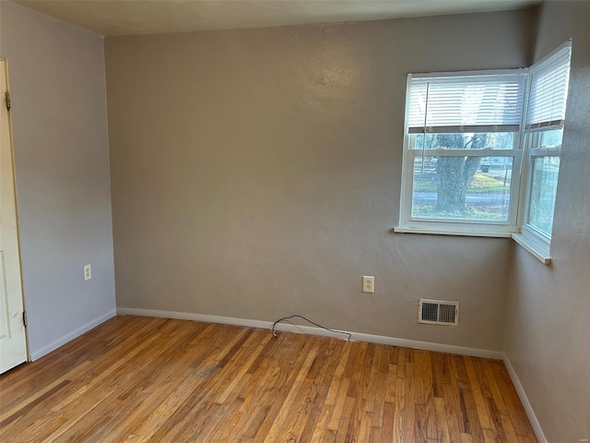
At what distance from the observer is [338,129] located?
9.26 feet

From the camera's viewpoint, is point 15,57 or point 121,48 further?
point 121,48

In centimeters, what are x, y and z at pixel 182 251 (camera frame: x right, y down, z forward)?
(-92, 25, 329)

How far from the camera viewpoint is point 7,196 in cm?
245

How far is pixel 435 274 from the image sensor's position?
2809 mm

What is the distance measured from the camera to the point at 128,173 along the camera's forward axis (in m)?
3.26

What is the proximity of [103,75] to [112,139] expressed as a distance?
0.50m

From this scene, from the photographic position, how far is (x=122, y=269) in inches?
134

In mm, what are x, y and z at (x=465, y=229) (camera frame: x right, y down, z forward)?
(1158, 53, 2730)

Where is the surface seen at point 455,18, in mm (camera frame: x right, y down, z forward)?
(1016, -1278, 2531)

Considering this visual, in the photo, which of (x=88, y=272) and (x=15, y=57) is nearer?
(x=15, y=57)

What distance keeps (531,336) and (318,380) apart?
1.24 metres

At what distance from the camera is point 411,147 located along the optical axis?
2.76 meters

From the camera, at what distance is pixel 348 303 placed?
3.01m

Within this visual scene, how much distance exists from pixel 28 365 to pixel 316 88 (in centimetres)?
268

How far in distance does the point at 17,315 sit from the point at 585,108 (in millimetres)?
3282

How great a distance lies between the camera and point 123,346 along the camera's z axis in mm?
2906

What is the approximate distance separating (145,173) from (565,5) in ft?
9.52

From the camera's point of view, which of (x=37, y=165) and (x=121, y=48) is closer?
(x=37, y=165)

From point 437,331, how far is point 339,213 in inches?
42.9

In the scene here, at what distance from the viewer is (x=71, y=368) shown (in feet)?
8.52
